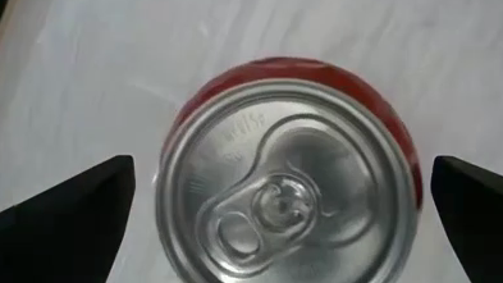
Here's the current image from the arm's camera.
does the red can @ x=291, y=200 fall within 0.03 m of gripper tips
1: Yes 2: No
1
